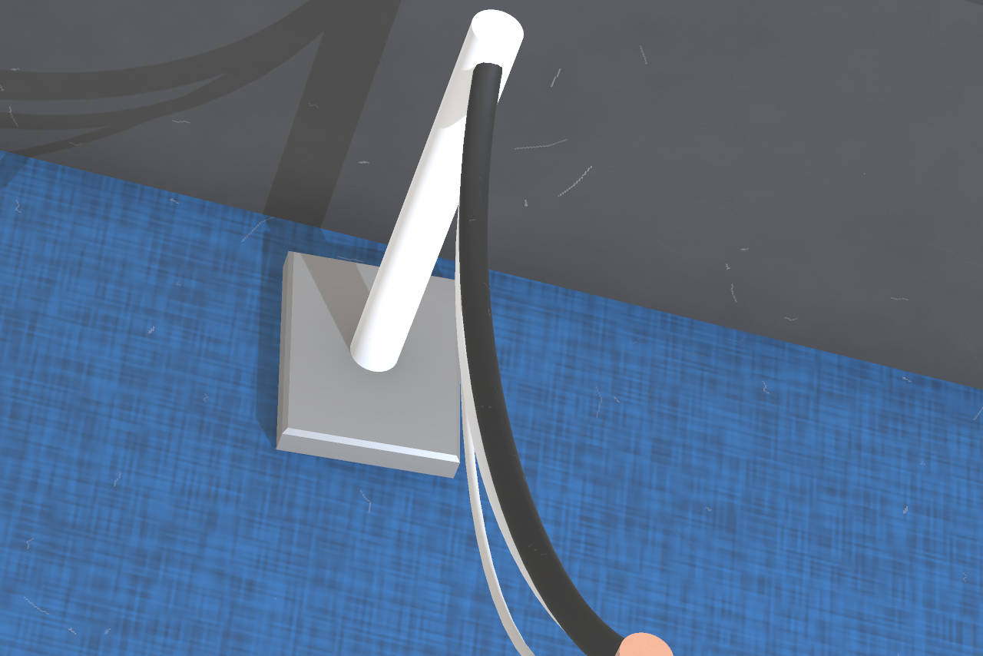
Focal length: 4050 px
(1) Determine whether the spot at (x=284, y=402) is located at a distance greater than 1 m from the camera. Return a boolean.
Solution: True
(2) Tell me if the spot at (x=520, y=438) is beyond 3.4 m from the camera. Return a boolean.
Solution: False
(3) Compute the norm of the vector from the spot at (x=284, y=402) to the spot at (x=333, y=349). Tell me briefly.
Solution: Best guess: 0.04 m.
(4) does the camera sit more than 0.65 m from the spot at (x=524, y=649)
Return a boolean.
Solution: True
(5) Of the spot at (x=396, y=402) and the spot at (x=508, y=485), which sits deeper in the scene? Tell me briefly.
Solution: That would be the spot at (x=396, y=402).
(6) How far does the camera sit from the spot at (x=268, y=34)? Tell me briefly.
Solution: Maybe 1.72 m.
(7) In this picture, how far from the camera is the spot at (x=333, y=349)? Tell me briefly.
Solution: 1.74 m from the camera.
